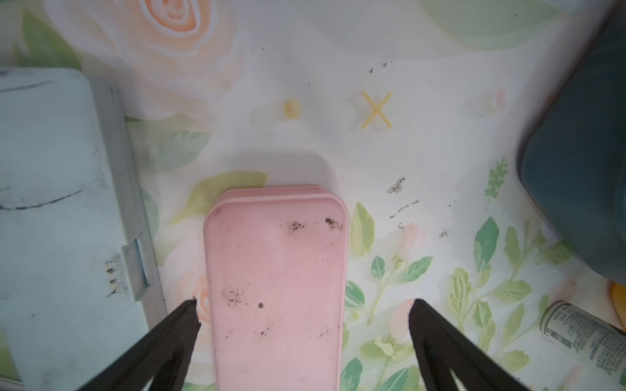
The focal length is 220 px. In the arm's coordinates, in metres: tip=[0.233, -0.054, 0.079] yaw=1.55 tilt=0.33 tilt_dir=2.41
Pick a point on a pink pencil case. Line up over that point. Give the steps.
Pink pencil case: at (275, 231)
Spot straight below the gripper: (292, 264)
Error right in the image ≈ -0.010 m
Error up in the image ≈ 0.021 m
Image right, in the arm's axes = (cos(yaw), sin(yaw)) = (cos(1.55), sin(1.55)) = (0.021, 1.000)
Image up, in the arm's axes = (-sin(yaw), cos(yaw)) = (-1.000, 0.021)
Move = error right × image right + error up × image up = -0.010 × (0.021, 1.000) + 0.021 × (-1.000, 0.021) = (-0.021, -0.010) m
Goal = tip + move = (0.233, -0.054) + (-0.021, -0.010) = (0.212, -0.064) m
Distance to move = √((-0.021)² + (-0.010)²) = 0.023 m
Lined up before the move (within 0.02 m)? 0.023 ≥ 0.02, so no
